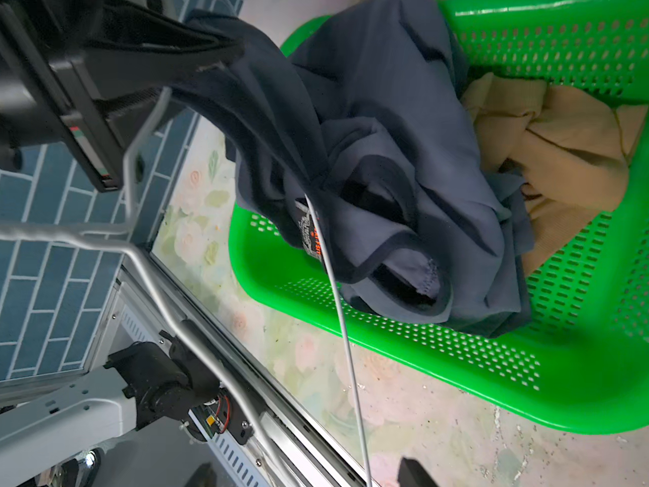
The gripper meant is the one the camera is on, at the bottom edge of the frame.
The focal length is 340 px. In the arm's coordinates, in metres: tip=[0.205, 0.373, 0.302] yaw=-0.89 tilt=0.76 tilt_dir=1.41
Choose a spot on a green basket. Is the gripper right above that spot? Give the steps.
Green basket: pixel (597, 397)
Where the gripper would land: (438, 373)
Offset right in the image: about 0.092 m
Offset up in the image: about -0.007 m
Image right, in the arm's axes = (cos(yaw), sin(yaw)) = (cos(-0.89), sin(-0.89)) = (0.629, -0.777)
Image up, in the arm's axes = (-sin(yaw), cos(yaw)) = (0.777, 0.629)
Move = offset right * image right + offset up * image up = 0.092 * (0.629, -0.777) + (-0.007) * (0.777, 0.629) = (0.052, -0.076) m
Target = tip + move = (0.205, 0.373) + (0.052, -0.076) = (0.257, 0.297) m
Length of the move = sqrt(0.052^2 + (-0.076)^2) = 0.092 m
Lined up (within 0.02 m)? 0.092 >= 0.02, so no
